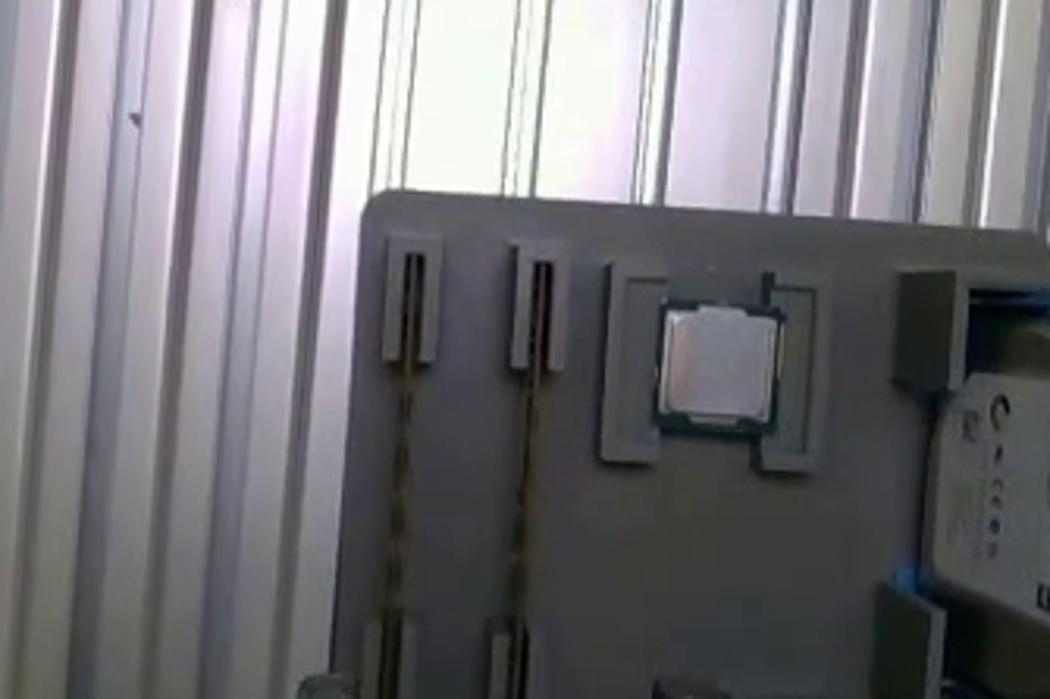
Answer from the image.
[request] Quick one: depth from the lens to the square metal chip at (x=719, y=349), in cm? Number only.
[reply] 35.4
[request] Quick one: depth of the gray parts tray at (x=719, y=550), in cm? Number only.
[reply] 36.7
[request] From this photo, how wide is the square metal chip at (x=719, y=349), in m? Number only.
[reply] 0.035
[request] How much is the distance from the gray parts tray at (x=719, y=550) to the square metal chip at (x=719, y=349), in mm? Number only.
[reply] 61
